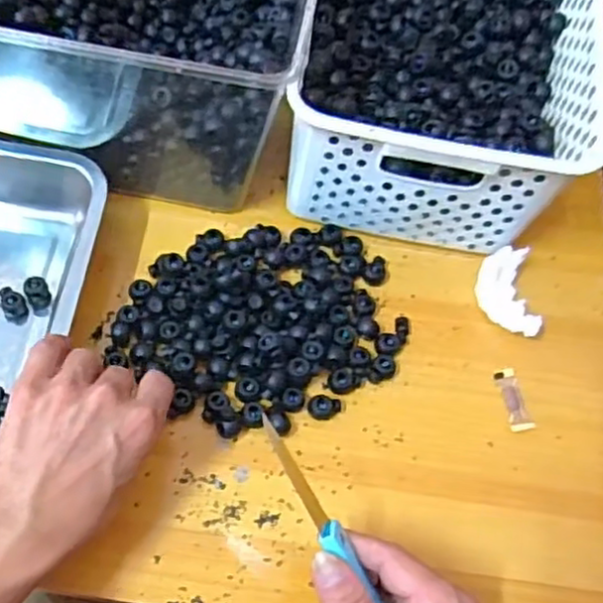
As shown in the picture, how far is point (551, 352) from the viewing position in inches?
21.37

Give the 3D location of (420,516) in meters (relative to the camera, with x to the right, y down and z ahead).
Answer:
(0.078, 0.144, 0.458)

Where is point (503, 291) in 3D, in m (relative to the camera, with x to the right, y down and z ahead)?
(0.144, -0.002, 0.548)

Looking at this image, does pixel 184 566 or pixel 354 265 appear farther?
pixel 354 265

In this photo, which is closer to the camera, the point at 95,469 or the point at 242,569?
the point at 95,469

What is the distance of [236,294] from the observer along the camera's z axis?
0.509 meters

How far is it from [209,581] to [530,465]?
23.5 cm

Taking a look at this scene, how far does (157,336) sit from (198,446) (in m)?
0.085

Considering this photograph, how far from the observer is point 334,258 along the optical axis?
1.810 feet

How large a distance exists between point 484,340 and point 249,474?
208 mm

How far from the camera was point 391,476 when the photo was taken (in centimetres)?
47.0

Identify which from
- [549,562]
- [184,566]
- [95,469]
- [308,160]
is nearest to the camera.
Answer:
[95,469]

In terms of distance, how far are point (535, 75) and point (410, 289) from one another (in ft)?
0.620

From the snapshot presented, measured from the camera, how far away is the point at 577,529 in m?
0.468

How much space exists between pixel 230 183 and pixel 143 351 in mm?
150

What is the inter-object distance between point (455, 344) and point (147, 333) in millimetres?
226

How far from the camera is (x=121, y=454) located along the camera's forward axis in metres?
0.353

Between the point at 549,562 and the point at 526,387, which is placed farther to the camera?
the point at 526,387

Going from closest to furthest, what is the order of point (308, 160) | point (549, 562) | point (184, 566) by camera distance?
1. point (184, 566)
2. point (549, 562)
3. point (308, 160)

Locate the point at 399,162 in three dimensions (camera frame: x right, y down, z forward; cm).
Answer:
(6.1, -8.8, 50.5)

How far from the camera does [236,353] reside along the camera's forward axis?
48.9cm

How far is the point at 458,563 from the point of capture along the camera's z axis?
0.449m

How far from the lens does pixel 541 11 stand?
0.633m
